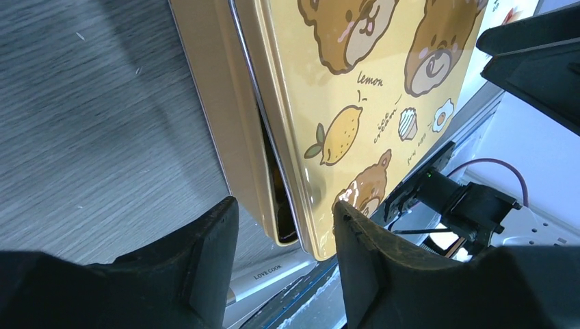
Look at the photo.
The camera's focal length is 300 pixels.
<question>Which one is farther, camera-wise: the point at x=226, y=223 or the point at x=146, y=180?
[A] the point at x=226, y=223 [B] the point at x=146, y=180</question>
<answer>B</answer>
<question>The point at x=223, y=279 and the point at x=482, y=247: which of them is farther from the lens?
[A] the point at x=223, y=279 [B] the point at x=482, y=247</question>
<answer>B</answer>
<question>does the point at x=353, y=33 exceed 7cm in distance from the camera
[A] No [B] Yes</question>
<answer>B</answer>
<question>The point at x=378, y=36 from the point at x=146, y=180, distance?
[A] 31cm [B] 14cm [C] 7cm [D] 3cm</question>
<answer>B</answer>
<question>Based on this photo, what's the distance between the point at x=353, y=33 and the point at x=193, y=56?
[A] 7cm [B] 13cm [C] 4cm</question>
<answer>A</answer>
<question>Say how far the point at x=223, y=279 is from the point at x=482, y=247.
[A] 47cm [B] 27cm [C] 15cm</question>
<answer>A</answer>
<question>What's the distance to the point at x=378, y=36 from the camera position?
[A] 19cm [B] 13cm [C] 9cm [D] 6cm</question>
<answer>B</answer>
